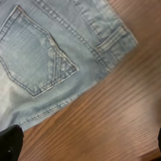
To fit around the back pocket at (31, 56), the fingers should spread 13.5 cm.
